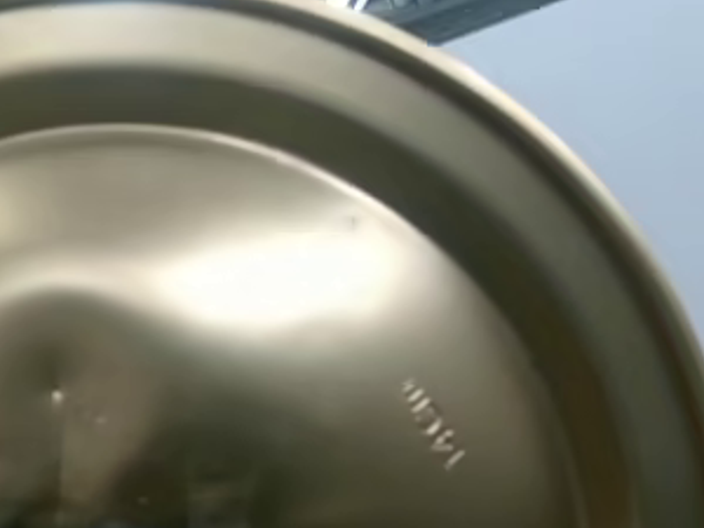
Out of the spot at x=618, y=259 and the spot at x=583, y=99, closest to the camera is the spot at x=618, y=259.
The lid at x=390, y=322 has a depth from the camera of 14.0 cm.
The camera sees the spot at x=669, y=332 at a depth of 14.0 cm.
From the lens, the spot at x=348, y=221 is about 14.1 cm away.
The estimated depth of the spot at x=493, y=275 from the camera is 14.2 cm.
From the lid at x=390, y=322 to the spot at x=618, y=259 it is 3.4 cm.
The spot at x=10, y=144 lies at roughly 13.4 cm from the camera.
